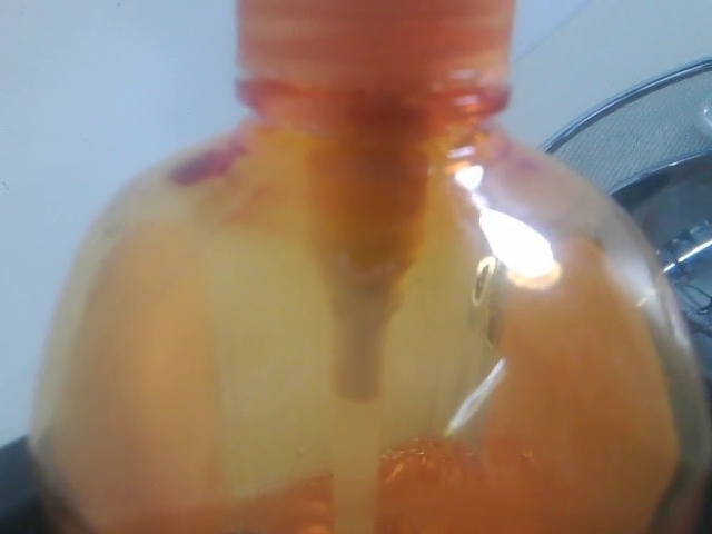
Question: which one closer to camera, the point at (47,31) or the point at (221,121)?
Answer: the point at (47,31)

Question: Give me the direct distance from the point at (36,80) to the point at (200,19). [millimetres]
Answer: around 112 millimetres

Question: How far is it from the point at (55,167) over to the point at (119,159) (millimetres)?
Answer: around 40 millimetres

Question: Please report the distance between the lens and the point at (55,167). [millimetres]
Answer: around 365 millimetres

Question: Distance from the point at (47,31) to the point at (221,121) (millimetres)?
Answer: around 119 millimetres

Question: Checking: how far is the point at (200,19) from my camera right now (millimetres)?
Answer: around 380 millimetres

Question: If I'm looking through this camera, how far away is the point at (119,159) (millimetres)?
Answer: around 383 millimetres

